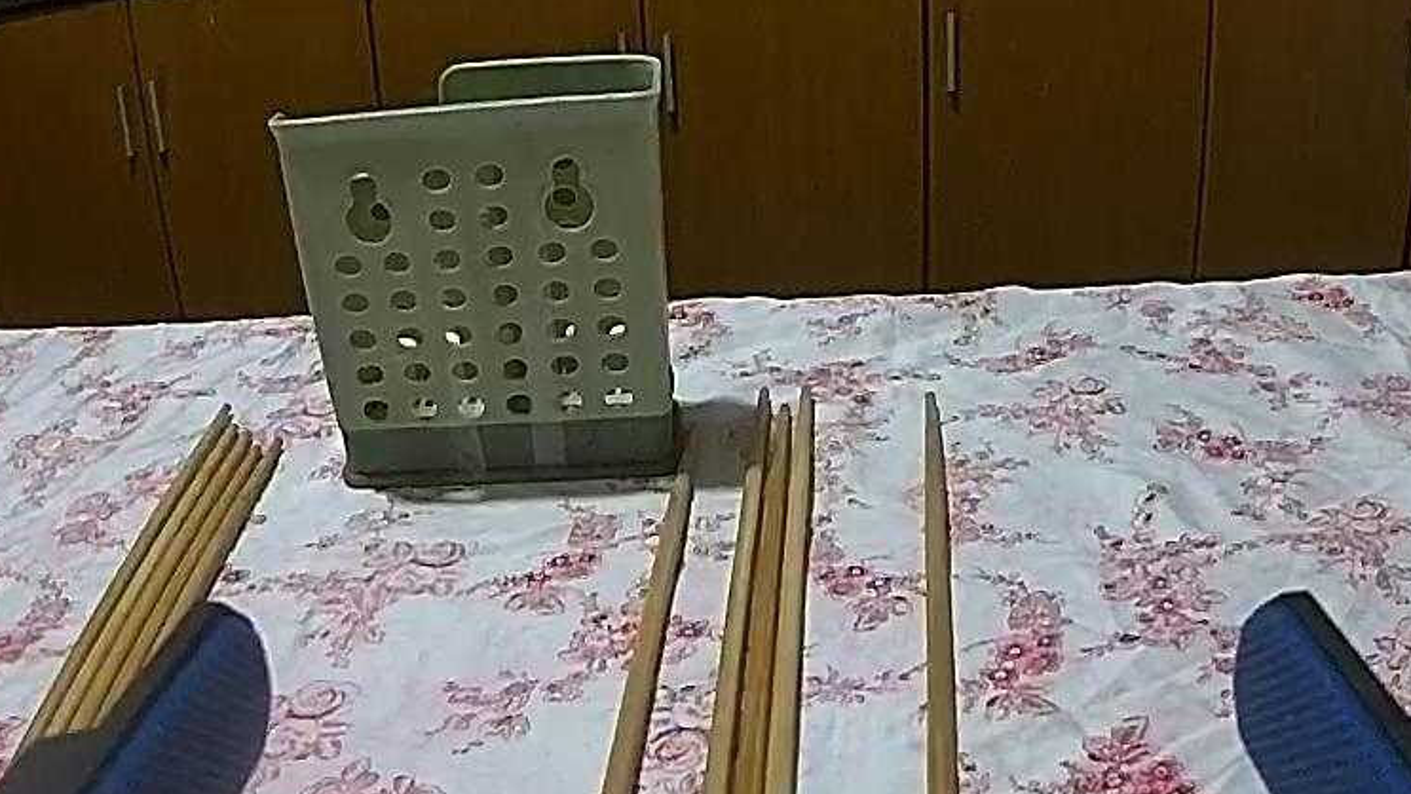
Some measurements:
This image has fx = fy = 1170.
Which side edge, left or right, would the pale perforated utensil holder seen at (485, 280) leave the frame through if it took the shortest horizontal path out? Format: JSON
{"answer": "left"}
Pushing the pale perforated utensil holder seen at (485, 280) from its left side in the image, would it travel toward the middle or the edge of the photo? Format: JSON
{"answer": "the middle"}
